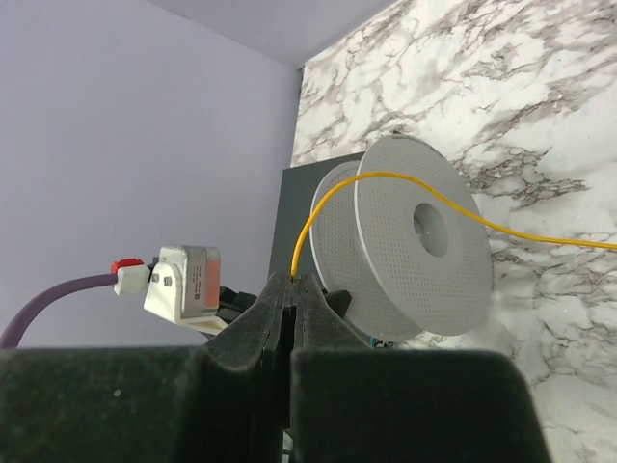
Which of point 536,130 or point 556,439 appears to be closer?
point 556,439

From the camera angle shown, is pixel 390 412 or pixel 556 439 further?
pixel 556 439

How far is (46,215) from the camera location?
60.1cm

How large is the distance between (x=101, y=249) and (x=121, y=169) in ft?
0.473

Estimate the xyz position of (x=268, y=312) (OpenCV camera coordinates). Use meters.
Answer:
(-0.011, 0.021, 0.101)

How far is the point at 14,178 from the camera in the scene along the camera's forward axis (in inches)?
22.80

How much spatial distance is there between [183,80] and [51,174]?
29.1 cm

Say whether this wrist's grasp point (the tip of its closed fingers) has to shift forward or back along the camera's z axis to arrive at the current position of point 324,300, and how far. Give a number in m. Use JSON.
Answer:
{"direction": "back", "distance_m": 0.037}

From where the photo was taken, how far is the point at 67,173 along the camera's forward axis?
24.31 inches

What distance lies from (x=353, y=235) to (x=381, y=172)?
0.221 ft

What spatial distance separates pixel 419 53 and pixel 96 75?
536 millimetres

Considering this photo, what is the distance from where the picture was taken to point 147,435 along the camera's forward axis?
29 millimetres

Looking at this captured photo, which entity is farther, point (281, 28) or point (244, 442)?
point (281, 28)

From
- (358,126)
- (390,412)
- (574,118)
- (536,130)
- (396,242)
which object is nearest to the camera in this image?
(390,412)

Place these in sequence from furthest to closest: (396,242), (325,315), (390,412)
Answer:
(396,242), (325,315), (390,412)

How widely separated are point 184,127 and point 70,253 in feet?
0.990

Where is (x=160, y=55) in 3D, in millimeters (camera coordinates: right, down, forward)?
(-282, -333, 703)

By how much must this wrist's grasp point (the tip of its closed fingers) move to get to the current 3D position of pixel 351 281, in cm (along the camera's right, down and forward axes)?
(4.4, 2.5, 20.5)

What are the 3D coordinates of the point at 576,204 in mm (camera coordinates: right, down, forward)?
(251, -27, 354)

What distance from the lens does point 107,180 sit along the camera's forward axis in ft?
2.136

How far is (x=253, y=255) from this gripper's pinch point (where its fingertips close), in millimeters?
668

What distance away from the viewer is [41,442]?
0.096 ft

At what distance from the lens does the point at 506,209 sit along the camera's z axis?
16.08 inches

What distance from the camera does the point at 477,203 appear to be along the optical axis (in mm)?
438

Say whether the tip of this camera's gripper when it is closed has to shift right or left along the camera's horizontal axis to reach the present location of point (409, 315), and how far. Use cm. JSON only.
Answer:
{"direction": "right", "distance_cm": 8.5}

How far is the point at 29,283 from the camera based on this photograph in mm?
586

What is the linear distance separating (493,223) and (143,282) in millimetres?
337
